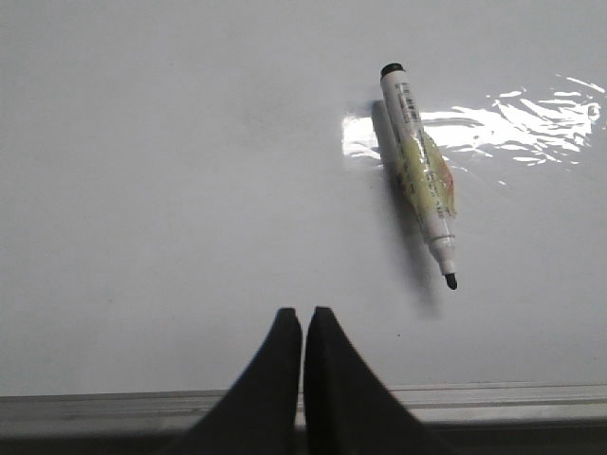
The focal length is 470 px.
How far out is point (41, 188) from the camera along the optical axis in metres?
0.265

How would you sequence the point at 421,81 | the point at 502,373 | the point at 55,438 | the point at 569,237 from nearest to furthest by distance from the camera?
the point at 55,438, the point at 502,373, the point at 569,237, the point at 421,81

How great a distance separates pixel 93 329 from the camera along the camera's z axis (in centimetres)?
24.1

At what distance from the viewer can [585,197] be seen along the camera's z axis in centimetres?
26.8

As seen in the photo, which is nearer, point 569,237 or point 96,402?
point 96,402

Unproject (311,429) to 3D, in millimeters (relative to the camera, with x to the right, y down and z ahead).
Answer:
(2, 45, 96)

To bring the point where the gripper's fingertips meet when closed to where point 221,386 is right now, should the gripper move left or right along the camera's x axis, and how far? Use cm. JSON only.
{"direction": "left", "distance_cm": 4.1}

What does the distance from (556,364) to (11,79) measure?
1.139 ft

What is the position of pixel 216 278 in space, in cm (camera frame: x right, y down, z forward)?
(-4.7, 3.7, 25.1)

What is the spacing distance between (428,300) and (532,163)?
0.104 metres

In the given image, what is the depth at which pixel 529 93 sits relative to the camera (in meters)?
0.290

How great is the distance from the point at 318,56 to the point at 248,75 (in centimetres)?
4.6

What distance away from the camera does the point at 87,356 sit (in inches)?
9.32

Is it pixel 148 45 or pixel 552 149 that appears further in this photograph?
pixel 148 45

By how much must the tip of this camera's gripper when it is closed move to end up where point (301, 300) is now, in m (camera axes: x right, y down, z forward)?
(-0.001, 0.016, 0.132)

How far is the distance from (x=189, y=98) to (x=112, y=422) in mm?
181

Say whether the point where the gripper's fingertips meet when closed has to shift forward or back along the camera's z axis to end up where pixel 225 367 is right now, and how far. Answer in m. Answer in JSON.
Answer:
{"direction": "forward", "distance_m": 0.120}

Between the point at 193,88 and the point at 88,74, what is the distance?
0.212 ft

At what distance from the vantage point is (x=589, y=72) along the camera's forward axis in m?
0.295

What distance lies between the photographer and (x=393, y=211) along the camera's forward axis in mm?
265

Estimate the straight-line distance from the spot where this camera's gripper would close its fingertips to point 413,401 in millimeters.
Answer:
138

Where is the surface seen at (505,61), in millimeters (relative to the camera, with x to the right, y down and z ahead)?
(127, -93, 297)

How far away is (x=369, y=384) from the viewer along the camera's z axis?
3.14 inches

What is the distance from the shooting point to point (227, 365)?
0.237 meters

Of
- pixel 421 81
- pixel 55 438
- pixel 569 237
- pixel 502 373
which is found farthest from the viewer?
pixel 421 81

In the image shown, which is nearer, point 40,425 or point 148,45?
point 40,425

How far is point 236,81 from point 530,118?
18.0 cm
